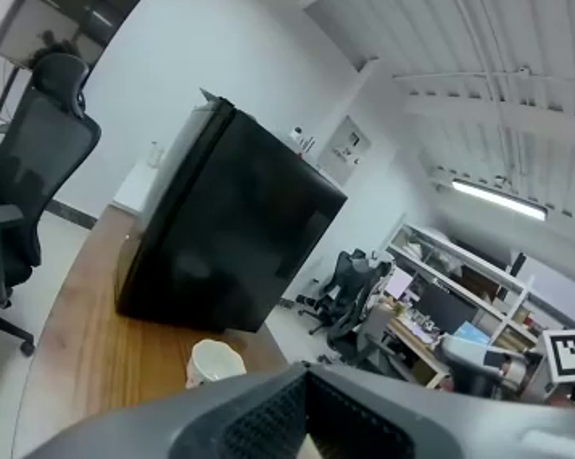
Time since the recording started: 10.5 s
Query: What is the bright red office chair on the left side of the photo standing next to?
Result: The office chair on the left is black, not red, and it stands beside the wooden table.
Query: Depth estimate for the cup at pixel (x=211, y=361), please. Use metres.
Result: It's about 0.42 m away.
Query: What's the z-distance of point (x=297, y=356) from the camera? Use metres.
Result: Approximately 1.97 m.
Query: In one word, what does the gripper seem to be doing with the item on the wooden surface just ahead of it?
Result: Reaching
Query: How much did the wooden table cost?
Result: Can't tell from the photo.
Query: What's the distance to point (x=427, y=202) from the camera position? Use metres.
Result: The depth is 3.59 m.
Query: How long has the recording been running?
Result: 10.5 seconds
